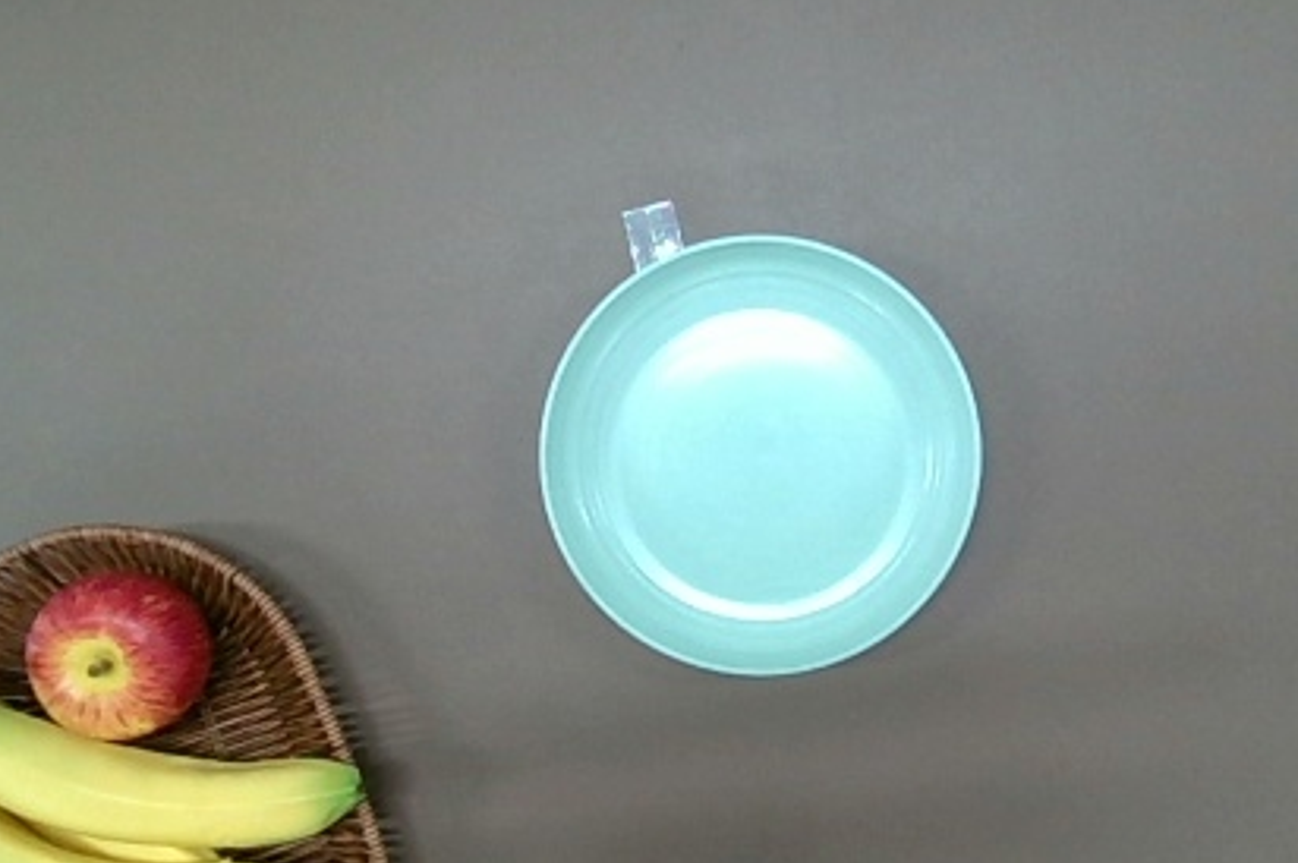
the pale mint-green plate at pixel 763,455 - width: 20 cm
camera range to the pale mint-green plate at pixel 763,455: 57 cm
